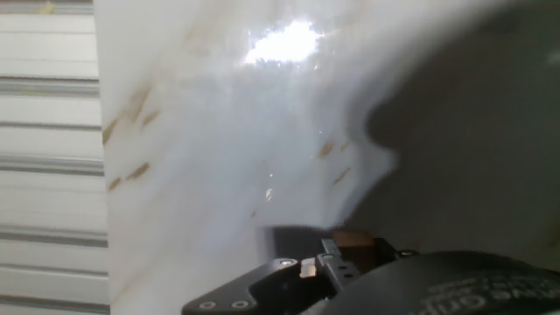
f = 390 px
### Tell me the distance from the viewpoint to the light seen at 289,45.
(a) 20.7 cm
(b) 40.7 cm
(a) 20.7 cm

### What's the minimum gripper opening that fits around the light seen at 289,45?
1.6 cm.

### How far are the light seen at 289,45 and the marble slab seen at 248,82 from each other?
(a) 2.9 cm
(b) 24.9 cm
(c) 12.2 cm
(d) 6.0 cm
(a) 2.9 cm

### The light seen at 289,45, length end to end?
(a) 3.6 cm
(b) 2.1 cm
(a) 3.6 cm

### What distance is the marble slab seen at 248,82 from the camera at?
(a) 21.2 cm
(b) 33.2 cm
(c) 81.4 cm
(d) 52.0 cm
(a) 21.2 cm

